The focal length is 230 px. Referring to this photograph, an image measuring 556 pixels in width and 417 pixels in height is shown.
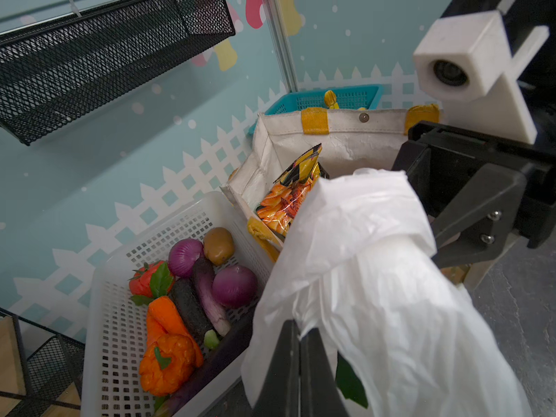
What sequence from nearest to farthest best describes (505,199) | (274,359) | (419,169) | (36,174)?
(274,359)
(505,199)
(419,169)
(36,174)

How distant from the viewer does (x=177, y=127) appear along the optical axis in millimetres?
587

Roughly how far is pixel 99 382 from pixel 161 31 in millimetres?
562

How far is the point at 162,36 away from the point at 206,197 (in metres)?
0.316

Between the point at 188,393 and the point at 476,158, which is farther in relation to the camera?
the point at 188,393

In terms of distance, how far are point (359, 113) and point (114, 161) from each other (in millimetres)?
490

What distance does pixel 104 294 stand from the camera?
1.419 ft

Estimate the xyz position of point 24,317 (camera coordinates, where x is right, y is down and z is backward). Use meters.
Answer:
(-0.446, 0.180, -0.465)

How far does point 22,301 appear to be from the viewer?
45.9 cm

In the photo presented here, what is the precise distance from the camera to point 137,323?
0.444 meters

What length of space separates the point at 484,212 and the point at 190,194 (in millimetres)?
635

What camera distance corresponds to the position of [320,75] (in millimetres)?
753

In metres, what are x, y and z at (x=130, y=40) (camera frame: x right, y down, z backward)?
(-0.273, -0.294, -0.455)

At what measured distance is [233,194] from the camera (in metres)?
0.288

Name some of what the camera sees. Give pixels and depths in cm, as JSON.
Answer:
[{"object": "small shiny metal snap", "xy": [363, 116], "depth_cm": 31.4}, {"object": "tote", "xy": [341, 144], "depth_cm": 34.1}, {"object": "snack packet", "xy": [286, 206], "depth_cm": 31.1}]

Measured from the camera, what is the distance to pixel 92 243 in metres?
0.514

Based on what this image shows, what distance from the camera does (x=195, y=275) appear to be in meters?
0.455

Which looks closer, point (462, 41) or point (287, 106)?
point (462, 41)
